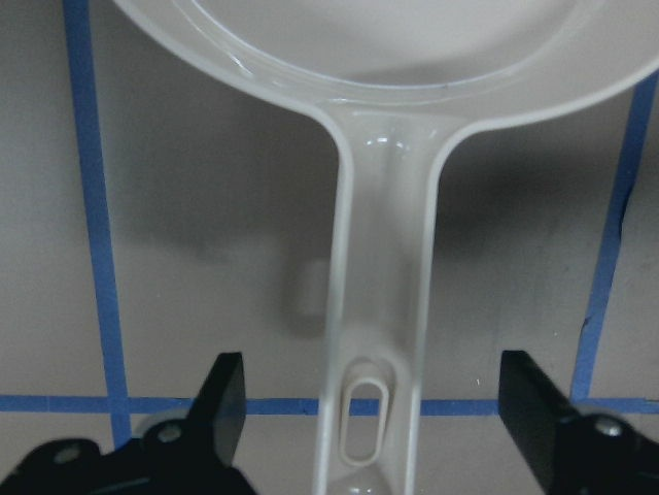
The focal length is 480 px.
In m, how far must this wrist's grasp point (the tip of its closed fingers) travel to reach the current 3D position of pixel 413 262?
0.038

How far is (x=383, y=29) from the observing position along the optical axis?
0.192m

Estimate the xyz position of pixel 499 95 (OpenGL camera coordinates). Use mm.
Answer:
(64, 59, -189)

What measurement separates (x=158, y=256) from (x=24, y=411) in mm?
110

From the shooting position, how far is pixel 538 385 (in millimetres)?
122

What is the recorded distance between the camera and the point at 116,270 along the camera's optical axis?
8.67 inches

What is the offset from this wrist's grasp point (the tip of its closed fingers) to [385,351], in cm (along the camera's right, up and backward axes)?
(0.5, 0.2, -1.0)

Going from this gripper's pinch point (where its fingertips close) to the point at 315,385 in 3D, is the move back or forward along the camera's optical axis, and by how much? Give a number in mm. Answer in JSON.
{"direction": "forward", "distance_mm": 83}

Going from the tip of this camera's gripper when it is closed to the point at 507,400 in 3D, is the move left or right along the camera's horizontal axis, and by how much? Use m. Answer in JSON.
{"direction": "right", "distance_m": 0.038}

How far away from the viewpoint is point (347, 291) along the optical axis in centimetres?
16.5

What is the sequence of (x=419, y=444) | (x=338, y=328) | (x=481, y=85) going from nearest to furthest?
(x=338, y=328) → (x=481, y=85) → (x=419, y=444)

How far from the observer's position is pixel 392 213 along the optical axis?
0.543ft

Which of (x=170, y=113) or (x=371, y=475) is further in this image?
(x=170, y=113)

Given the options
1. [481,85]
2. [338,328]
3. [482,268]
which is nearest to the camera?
[338,328]

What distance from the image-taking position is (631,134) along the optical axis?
0.698ft

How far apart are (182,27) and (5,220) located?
0.116 meters

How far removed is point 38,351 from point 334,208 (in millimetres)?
157

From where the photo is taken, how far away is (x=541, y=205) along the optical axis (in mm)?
220

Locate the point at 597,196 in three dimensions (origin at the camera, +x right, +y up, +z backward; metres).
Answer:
(0.119, 0.023, -0.220)

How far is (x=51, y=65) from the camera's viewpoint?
194 mm

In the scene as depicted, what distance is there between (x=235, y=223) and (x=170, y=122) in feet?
0.165

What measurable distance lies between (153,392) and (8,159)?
0.410 feet

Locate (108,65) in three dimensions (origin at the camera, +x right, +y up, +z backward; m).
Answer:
(-0.093, 0.073, -0.195)

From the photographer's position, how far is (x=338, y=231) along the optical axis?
0.516ft

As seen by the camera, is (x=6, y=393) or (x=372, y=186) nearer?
(x=372, y=186)

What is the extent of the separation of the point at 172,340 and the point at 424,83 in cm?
16.5
